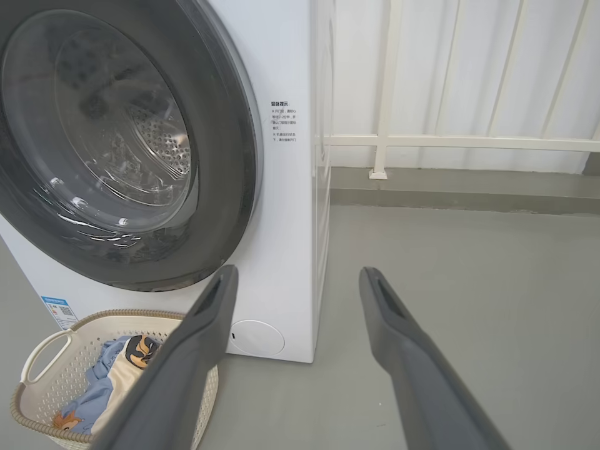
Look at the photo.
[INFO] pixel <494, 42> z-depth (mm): 967
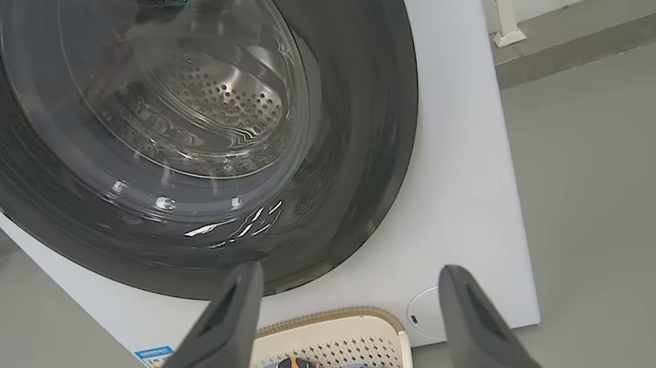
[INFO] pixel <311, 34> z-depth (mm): 355
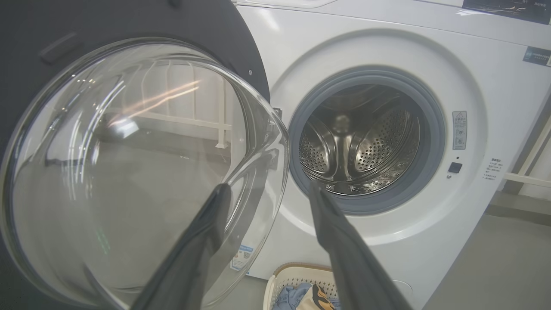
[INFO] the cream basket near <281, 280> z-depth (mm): 551
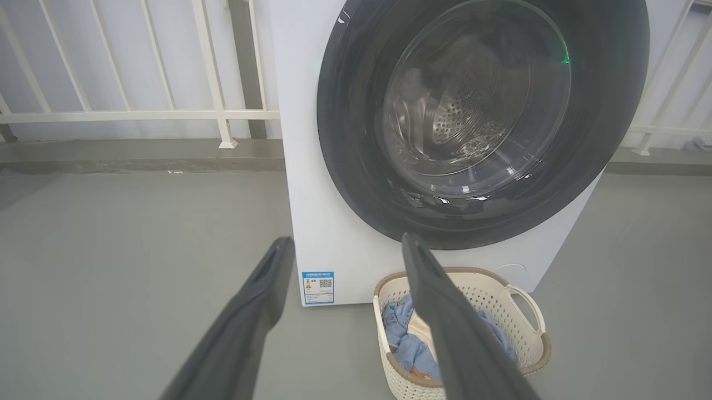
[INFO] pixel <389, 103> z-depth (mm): 420
